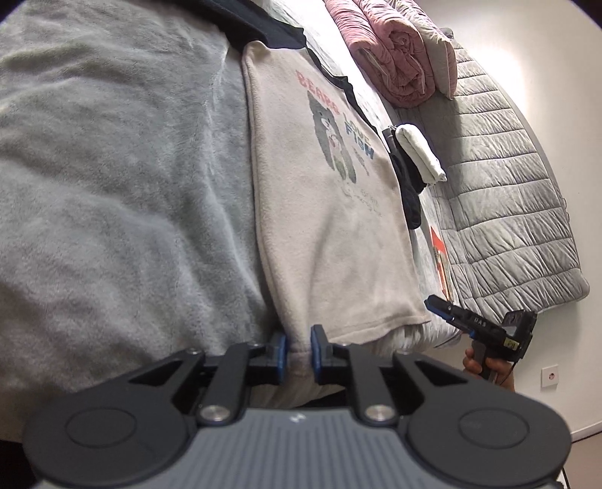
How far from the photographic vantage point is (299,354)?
14.4 centimetres

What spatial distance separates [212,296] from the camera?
12.5 cm

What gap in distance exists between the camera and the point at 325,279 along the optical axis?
0.20 meters

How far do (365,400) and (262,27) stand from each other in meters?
0.38

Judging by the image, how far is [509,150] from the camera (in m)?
0.93

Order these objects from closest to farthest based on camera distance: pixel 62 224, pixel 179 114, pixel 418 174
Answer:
pixel 62 224, pixel 179 114, pixel 418 174

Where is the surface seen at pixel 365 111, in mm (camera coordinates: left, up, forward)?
(-163, 365, 583)

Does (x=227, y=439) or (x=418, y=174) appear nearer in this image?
(x=227, y=439)

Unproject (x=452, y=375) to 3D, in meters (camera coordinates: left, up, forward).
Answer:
(-0.048, -0.034, 0.072)

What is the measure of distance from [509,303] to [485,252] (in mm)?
222

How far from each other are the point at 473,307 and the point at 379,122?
0.73m

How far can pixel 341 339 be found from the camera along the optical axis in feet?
0.62

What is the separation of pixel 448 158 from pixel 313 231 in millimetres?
1150

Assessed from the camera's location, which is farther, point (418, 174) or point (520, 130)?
point (520, 130)

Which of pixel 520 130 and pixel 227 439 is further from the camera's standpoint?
pixel 520 130

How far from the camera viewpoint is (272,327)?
0.15 metres

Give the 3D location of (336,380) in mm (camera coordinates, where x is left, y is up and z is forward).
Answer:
(-15, -42, 97)

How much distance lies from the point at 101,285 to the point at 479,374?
0.49 metres

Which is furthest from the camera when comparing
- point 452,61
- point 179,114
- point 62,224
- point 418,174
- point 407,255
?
point 452,61

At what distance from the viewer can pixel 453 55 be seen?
809 mm

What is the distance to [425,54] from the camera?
0.88m

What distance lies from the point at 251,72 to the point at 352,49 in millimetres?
954

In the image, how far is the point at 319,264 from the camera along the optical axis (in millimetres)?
201
